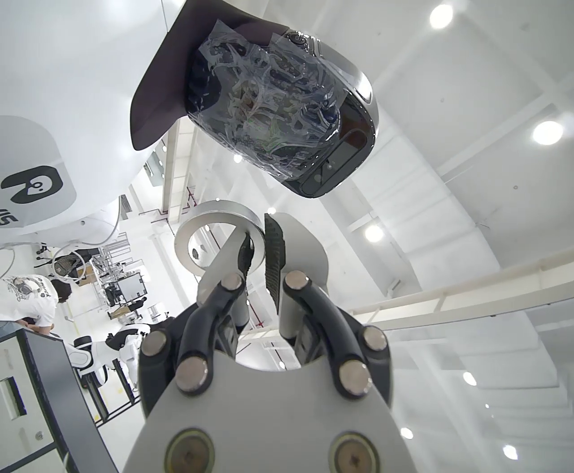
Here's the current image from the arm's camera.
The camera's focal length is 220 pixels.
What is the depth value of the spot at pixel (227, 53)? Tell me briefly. The estimated depth of the spot at pixel (227, 53) from the camera is 7.8 inches.
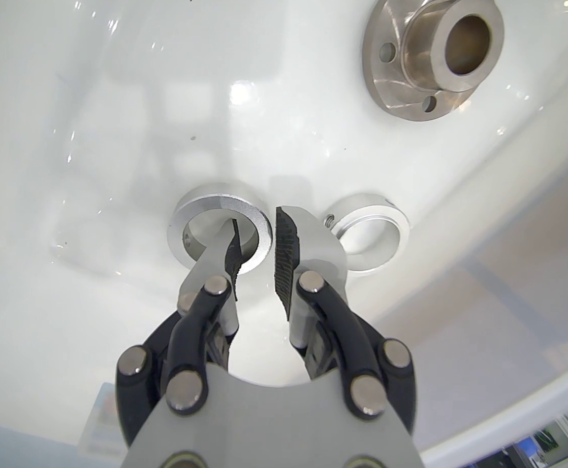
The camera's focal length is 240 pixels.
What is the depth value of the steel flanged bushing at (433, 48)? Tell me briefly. The estimated depth of the steel flanged bushing at (433, 48) from the camera is 2.7 inches.
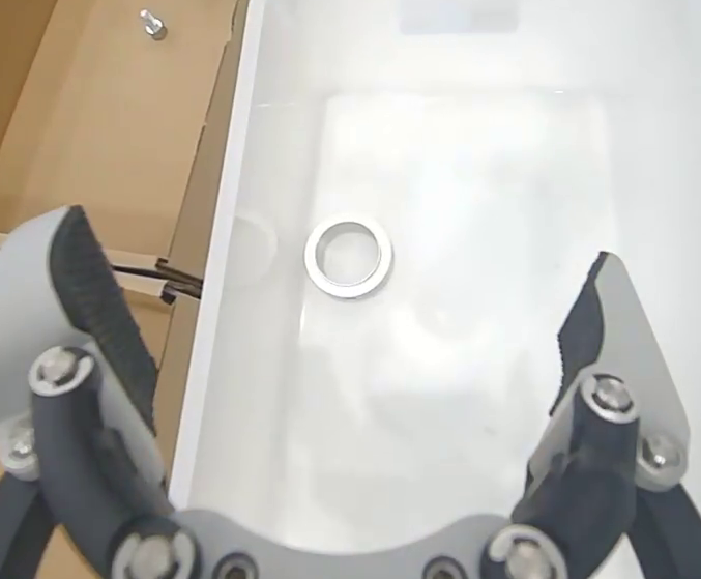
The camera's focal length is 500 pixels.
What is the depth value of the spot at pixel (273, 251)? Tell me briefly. The estimated depth of the spot at pixel (273, 251) from the camera is 11.8 inches.
